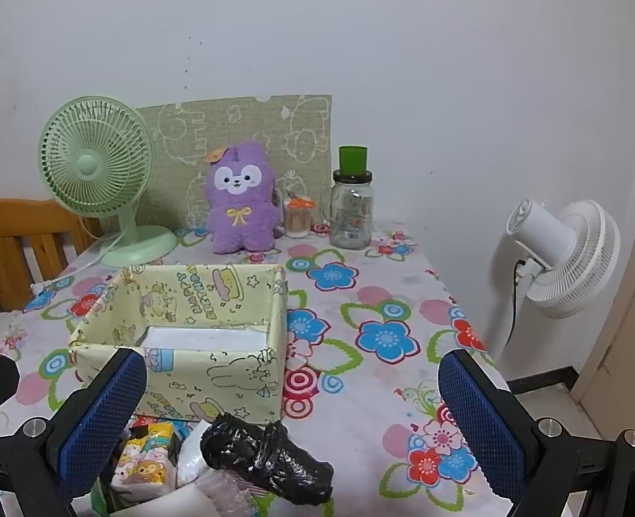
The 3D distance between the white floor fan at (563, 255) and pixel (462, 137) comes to 34.5 centimetres.
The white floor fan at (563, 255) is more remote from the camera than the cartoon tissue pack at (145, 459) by 40.5 centimetres.
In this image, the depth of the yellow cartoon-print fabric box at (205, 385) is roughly 27.1 centimetres.
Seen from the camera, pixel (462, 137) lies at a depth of 70.8 centimetres.
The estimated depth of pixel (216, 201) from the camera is 63.0 centimetres.
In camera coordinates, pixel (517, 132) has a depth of 70.5 centimetres.
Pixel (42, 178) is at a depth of 45.9 centimetres.
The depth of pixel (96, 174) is 46.9 centimetres.
